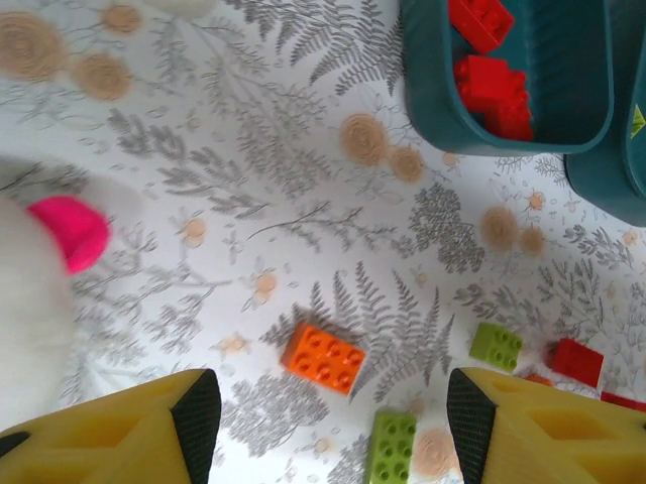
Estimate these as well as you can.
Question: Please say which is closer to the gripper's fingertips: the red lego near 577,362 or the separate orange lego near 317,357.
Answer: separate orange lego

Question: camera frame: the location of the green brick near 394,429 relative to the separate orange lego near 317,357, as left/right, up/down, forward/back distances? Use centimetres.
Answer: right 5.5, down 6.2 and forward 3.1

